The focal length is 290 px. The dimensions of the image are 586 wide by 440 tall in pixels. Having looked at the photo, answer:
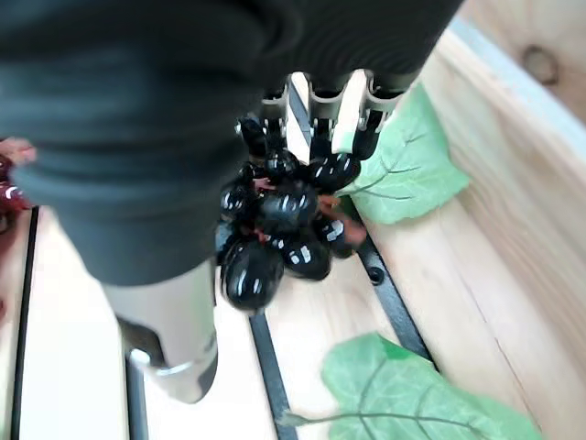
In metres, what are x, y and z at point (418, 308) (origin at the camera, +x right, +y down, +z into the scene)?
(0.087, 0.047, 0.181)

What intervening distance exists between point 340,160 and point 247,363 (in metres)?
0.137

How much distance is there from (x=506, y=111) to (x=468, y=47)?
0.143 ft

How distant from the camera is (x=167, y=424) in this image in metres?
0.177

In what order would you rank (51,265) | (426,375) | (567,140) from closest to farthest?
(567,140), (426,375), (51,265)

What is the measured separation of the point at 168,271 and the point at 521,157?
0.571 feet

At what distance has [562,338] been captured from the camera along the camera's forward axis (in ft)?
0.508

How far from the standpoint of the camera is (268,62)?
0.187 ft

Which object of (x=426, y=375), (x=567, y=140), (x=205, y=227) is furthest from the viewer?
(x=426, y=375)

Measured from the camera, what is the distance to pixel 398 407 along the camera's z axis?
160mm

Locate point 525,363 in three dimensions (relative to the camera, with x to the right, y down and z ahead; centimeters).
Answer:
(13.4, 7.1, 15.8)

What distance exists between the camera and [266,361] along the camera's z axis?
0.608 feet

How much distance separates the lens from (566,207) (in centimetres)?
13.3

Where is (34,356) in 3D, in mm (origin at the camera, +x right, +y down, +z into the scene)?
(-180, 90, 210)

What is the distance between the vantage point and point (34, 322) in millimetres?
222

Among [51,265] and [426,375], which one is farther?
[51,265]

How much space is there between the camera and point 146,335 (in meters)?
0.067

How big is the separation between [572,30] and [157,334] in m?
0.191

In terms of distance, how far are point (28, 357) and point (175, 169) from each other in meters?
0.252

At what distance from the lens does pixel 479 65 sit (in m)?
0.152

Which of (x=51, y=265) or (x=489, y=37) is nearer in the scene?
(x=489, y=37)

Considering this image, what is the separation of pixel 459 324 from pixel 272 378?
11.7cm

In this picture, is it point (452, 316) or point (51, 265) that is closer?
point (452, 316)
